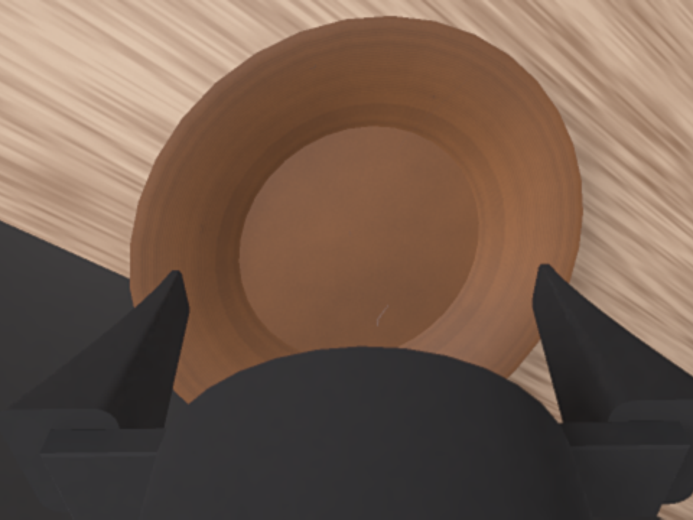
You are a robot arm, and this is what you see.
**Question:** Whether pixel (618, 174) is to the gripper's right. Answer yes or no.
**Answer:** Yes

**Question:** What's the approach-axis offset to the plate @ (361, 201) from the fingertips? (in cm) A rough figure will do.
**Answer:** Approx. 5 centimetres.

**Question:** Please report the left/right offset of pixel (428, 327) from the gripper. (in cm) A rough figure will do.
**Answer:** Just about 3 centimetres to the right.

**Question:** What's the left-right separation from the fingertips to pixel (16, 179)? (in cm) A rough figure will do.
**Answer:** That's 10 centimetres to the left.

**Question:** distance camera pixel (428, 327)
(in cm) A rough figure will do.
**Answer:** Close to 24 centimetres.

